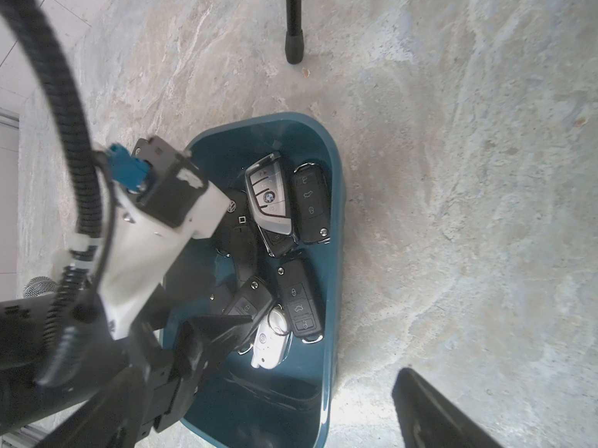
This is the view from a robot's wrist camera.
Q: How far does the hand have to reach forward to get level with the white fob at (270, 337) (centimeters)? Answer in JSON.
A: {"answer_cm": 11.7}
